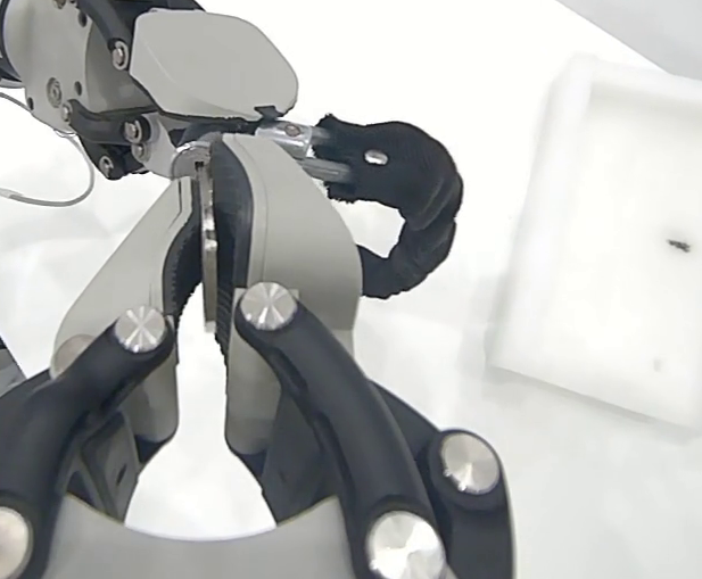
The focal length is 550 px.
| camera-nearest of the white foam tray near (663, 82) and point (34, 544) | Point (34, 544) |
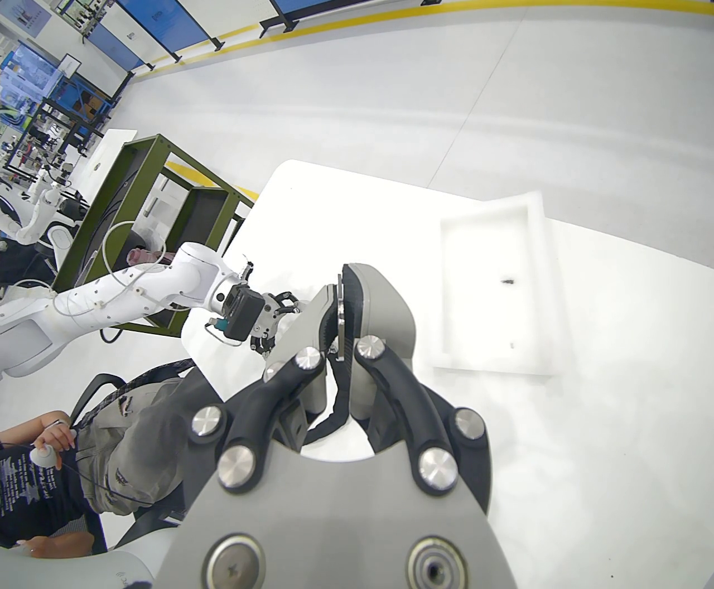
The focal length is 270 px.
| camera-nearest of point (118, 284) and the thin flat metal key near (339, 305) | The thin flat metal key near (339, 305) |
